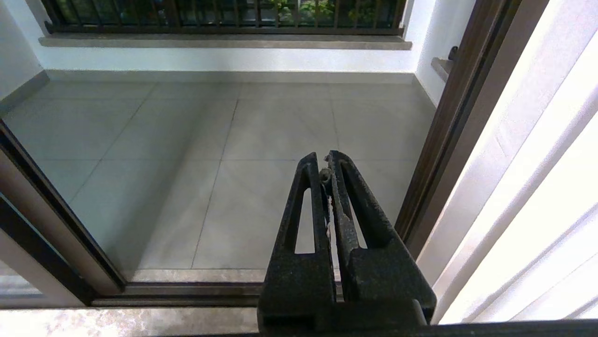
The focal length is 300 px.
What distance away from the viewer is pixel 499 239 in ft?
1.895

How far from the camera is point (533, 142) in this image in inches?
17.76

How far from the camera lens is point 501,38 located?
17.41 inches

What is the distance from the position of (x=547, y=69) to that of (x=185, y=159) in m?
1.320

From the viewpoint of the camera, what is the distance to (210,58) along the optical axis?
193.3cm

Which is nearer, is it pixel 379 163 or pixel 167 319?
pixel 167 319

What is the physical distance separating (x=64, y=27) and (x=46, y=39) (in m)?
0.150

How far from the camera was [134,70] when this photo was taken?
198.6 centimetres

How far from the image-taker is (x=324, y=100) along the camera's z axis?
167.3 centimetres

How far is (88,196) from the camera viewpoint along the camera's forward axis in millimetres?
1269

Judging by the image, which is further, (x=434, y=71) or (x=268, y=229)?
(x=434, y=71)

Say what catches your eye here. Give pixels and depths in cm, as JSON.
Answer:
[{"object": "floor track", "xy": [186, 292], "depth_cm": 98.6}, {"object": "door", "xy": [55, 224], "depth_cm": 77.4}]

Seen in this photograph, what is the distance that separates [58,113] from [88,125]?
237mm

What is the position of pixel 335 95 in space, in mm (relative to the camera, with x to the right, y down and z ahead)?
(188, -420, 1701)

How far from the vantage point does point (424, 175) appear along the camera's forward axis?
2.363 feet

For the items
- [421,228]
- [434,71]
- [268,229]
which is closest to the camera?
[421,228]

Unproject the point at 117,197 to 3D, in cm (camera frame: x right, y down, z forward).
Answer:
(-78.2, 11.6, 126.2)

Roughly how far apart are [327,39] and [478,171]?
1.634 meters
